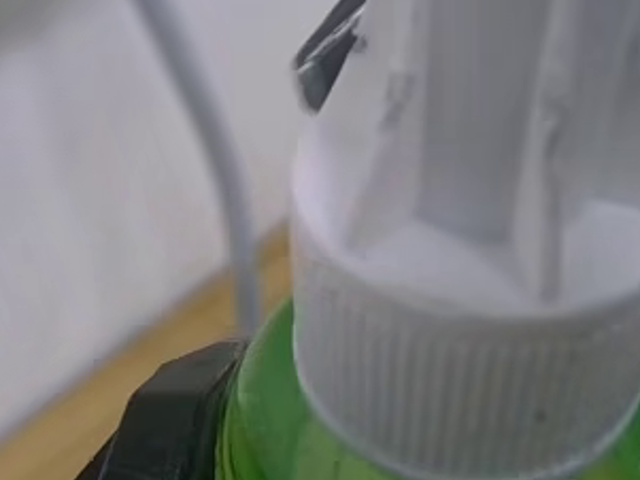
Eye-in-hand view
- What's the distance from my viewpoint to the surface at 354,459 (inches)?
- 2.4 inches.
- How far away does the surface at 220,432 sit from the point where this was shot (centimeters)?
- 7.2 centimeters.
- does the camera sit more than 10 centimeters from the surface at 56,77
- Yes.
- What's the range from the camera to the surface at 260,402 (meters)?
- 0.069 meters.
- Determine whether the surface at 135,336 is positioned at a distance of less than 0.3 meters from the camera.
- Yes.
